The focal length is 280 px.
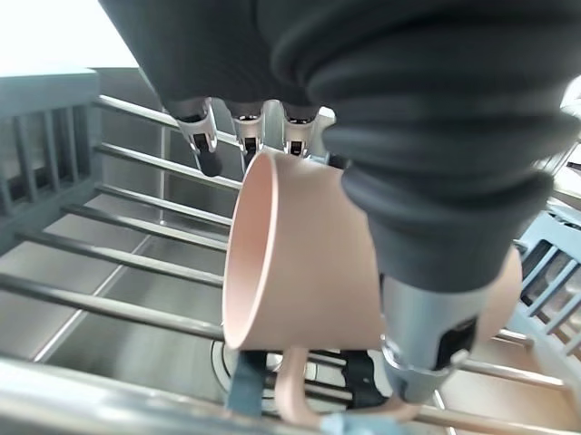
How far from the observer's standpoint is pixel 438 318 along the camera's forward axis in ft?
0.214

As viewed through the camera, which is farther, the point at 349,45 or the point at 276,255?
the point at 276,255

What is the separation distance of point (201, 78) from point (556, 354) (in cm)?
24.8

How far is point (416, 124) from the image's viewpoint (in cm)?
4.2

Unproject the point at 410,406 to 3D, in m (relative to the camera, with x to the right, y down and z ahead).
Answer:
(0.039, 0.059, 0.096)

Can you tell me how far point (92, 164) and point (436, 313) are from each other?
0.800 ft

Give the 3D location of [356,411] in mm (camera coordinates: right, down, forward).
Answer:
(20, 60, 95)

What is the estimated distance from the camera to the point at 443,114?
40 millimetres

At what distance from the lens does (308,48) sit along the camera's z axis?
0.047 meters

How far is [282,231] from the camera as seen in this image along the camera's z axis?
0.088 meters

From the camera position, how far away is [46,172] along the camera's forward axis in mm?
182

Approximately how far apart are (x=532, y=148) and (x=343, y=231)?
0.188 ft

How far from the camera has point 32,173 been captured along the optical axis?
0.168m

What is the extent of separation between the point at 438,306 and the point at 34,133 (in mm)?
226

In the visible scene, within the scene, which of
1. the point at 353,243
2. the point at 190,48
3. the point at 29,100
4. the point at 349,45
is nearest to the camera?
the point at 349,45

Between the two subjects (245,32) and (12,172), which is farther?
(12,172)

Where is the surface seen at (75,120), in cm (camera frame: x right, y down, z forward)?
(-15.1, -7.8, 19.3)

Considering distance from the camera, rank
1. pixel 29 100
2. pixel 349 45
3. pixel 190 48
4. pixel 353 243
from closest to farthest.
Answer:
pixel 349 45 → pixel 190 48 → pixel 353 243 → pixel 29 100

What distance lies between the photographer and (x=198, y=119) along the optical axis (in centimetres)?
12.7

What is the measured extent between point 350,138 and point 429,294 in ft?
0.122

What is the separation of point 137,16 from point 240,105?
6.9 centimetres

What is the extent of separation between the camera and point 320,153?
0.335 metres
